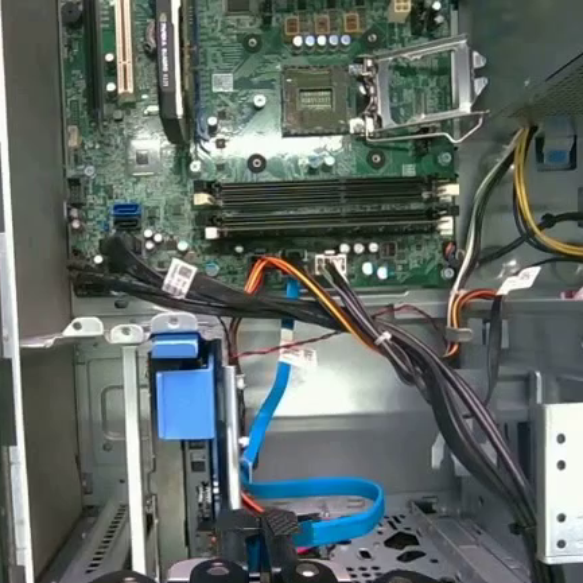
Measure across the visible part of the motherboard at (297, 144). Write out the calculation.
True span ≈ 24.3 cm
Opposite edges: (65, 144), (451, 144)
Span in pixels = 451 − 65 = 386 px
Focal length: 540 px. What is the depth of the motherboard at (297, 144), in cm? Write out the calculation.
Distance = focal length × true span / span in pixels = 540 × 24.3 / 386 = 34.0 cm
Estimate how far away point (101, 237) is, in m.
0.339
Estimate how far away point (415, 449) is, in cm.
36.3
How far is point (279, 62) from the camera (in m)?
0.335
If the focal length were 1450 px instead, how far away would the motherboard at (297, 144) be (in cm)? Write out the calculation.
Distance = focal length × true span / span in pixels = 1450 × 24.3 / 386 = 91.3 cm
